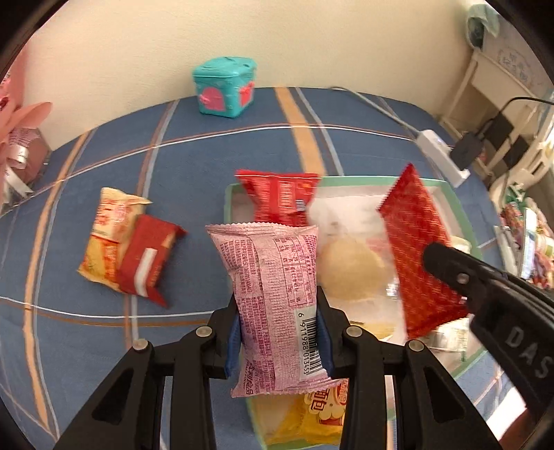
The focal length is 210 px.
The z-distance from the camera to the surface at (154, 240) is one hundred sixty-nine millimetres.
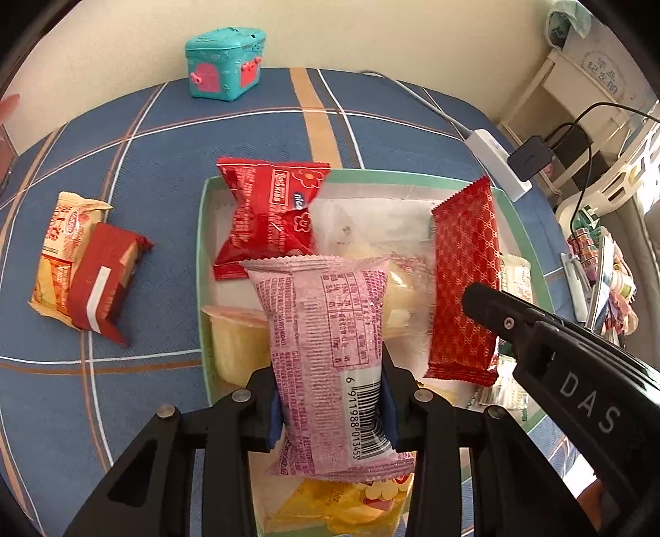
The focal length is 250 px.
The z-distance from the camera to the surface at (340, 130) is two hundred twenty-nine millimetres.
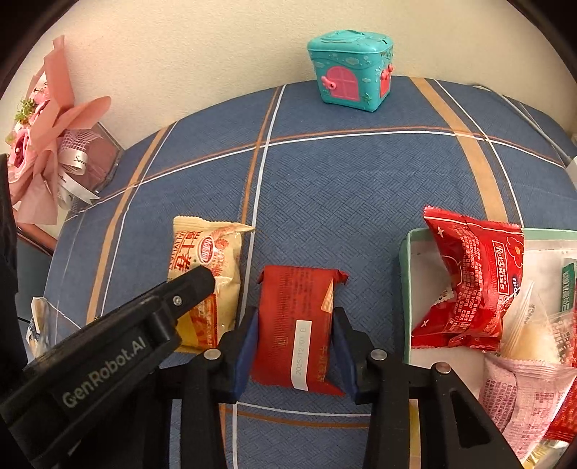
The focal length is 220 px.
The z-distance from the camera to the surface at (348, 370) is seventy-four millimetres.
